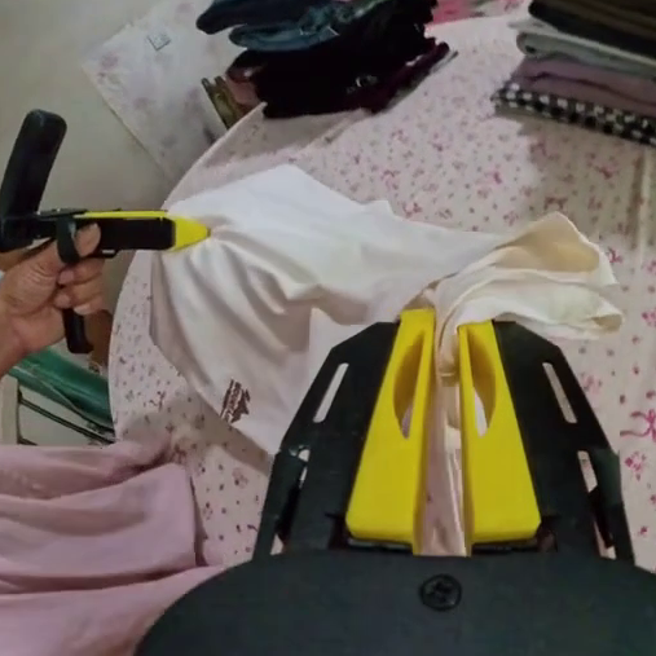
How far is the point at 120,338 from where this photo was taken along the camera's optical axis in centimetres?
67.7

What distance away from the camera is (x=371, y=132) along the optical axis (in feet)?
2.07

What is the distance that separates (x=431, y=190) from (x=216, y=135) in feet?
7.05

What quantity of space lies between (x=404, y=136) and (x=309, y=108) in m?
0.33

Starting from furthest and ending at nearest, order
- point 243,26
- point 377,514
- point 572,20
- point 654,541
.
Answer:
1. point 243,26
2. point 572,20
3. point 654,541
4. point 377,514

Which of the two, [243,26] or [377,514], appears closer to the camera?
[377,514]

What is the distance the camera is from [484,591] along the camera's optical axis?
0.138 feet

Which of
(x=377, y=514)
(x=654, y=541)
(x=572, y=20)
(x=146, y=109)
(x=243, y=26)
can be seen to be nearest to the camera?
(x=377, y=514)

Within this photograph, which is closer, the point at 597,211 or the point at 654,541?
the point at 654,541

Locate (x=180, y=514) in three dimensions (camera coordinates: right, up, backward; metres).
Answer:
(-0.187, -0.217, -0.399)

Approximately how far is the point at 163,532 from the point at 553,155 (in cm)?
70.2

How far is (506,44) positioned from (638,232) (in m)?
0.69

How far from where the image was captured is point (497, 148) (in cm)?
45.7

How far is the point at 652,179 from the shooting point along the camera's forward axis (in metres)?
0.31

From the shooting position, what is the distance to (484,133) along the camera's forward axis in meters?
0.49

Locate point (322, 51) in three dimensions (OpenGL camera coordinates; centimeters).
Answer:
(-4.7, 56.5, -63.3)

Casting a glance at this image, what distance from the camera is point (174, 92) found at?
189.4cm

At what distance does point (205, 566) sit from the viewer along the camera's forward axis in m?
0.35

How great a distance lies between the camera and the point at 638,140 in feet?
1.11

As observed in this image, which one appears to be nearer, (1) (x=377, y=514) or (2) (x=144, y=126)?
(1) (x=377, y=514)

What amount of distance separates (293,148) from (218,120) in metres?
1.77

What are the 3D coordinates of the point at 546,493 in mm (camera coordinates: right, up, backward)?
(39, -32, -56)

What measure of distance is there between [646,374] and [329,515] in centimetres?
31.3
